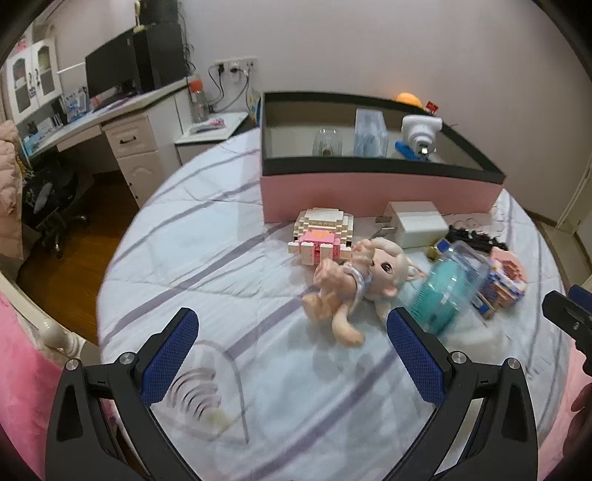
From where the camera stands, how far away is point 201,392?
10.1cm

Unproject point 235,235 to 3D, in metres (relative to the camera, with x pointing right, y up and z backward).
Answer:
(-0.044, 0.006, -0.179)

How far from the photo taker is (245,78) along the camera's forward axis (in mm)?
1015

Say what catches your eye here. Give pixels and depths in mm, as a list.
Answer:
- doll [355,285]: 113 mm
- pink box [370,192]: 176 mm

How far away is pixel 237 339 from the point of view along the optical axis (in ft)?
0.408

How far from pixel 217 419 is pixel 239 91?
1408 mm

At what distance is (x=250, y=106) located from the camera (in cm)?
113.5

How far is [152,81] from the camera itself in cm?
74.0

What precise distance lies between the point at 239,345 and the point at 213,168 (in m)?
0.205

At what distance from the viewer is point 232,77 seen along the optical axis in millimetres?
1012

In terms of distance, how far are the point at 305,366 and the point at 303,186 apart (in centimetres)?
12.3

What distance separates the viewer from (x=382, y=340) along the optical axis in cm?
12.4

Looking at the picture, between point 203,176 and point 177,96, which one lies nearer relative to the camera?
point 203,176

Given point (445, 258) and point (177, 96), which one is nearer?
point (445, 258)

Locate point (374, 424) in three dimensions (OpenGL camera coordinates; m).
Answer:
(0.046, -0.100, -0.089)

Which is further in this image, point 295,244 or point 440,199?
point 440,199

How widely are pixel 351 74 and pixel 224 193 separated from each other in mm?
1213

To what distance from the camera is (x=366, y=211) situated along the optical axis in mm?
191
